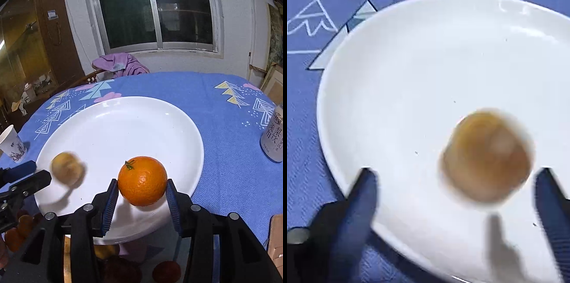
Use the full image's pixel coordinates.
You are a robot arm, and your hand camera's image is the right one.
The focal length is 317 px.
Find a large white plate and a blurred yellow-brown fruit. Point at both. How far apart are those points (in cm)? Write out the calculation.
Large white plate: at (460, 66), depth ≈ 24.7 cm
Blurred yellow-brown fruit: at (487, 156), depth ≈ 14.1 cm
Offset across the image ≈ 5.1 cm
Depth offset = 24.7 − 14.1 = 10.6 cm
Total distance = √(offset across the image² + depth offset²) = √(5.1² + 10.6²) = 11.8 cm
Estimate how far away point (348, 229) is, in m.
0.079
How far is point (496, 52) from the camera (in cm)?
26.6
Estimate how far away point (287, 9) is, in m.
0.280
